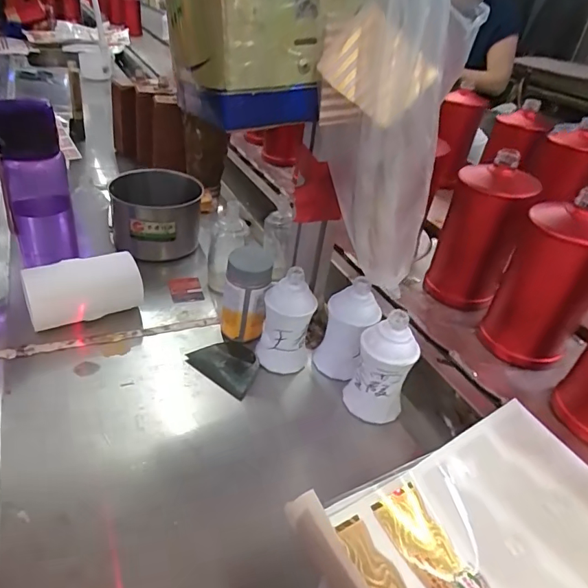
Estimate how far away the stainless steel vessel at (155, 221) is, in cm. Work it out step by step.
Opposite edges: (111, 214), (200, 214)
True size ≈ 13.7 cm
Size in pixels = 200 − 111 = 89 px
Focal length ≈ 460 px
Depth = focal length × true size ÷ size in pixels = 460 × 13.7 ÷ 89 = 70.8 cm
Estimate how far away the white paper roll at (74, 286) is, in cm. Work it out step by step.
Opposite edges: (25, 301), (141, 277)
True size ≈ 14.4 cm
Size in pixels = √((141 − 25)² + (301 − 277)²) = 118 px
Depth = focal length × true size ÷ size in pixels = 460 × 14.4 ÷ 118 = 56.1 cm
